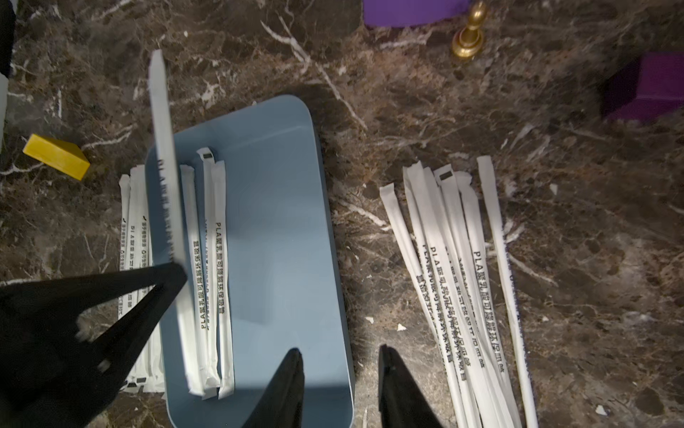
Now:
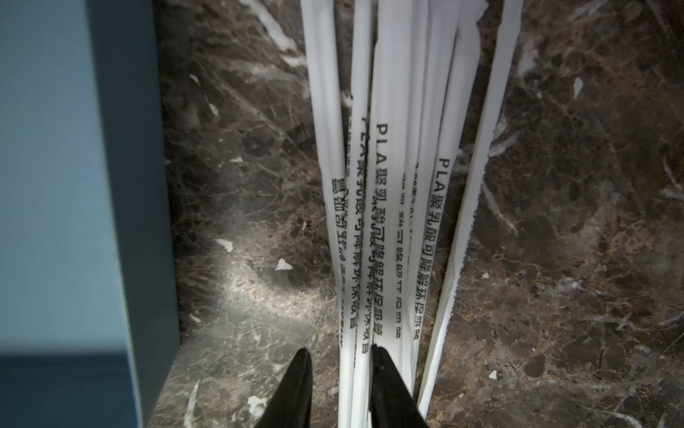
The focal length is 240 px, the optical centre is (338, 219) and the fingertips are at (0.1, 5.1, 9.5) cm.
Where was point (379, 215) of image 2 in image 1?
[445, 290]
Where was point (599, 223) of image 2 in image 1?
[635, 263]
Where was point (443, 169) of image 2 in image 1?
[478, 257]
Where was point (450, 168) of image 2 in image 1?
[483, 255]
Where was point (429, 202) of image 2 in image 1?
[477, 276]
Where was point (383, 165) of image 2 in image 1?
[439, 265]
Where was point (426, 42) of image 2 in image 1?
[444, 203]
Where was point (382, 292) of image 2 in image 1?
[461, 335]
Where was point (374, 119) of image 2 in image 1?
[429, 245]
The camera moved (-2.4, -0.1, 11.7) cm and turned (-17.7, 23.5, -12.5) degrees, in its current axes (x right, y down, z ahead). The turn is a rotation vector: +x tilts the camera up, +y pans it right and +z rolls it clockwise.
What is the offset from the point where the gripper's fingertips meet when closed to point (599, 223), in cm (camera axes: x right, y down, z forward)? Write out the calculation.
Same point in image 1: (635, 263)
Lens distortion: small
With the camera's turn undone = (635, 263) rotated by (17.7, -23.5, 12.5) degrees = (455, 221)
Disparity in x = 455 − 599 = -144 px
Pixels from centre = 455 − 338 = 117 px
Depth = (focal length × move right − pixels from centre × move ahead) / disparity = (240 × (-2.4) − 117 × 11.7) / (-144) = (-576 − 1368.9) / (-144) = -1944.9 / (-144) = 13.5 cm
Right of the camera = (x − centre x) × depth / focal length = (599 − 338) × 13.5 / 240 = 14.7 cm
Down from the camera = (y − centre y) × depth / focal length = (223 − 219) × 13.5 / 240 = 0.2 cm
From the fingertips = (right, down, depth) − fingertips = (14.7, 0.2, 13.5) − (0.1, 5.1, 9.5) = (14.6, -4.9, 4.0) cm
If I closed now, would that point be between the fingertips? no
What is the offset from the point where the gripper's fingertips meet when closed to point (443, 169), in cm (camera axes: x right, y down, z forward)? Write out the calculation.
Same point in image 1: (478, 257)
Lens distortion: small
With the camera's turn undone = (478, 257) rotated by (17.7, -23.5, 12.5) degrees = (364, 197)
Disparity in x = 364 − 443 = -79 px
Pixels from centre = 364 − 338 = 26 px
Depth = (focal length × move right − pixels from centre × move ahead) / disparity = (240 × (-2.4) − 26 × 11.7) / (-79) = (-576 − 304.2) / (-79) = -880.2 / (-79) = 11.1 cm
Right of the camera = (x − centre x) × depth / focal length = (443 − 338) × 11.1 / 240 = 4.9 cm
Down from the camera = (y − centre y) × depth / focal length = (169 − 219) × 11.1 / 240 = -2.3 cm
From the fingertips = (right, down, depth) − fingertips = (4.9, -2.3, 11.1) − (0.1, 5.1, 9.5) = (4.8, -7.4, 1.6) cm
If I closed now, would that point be between the fingertips? no
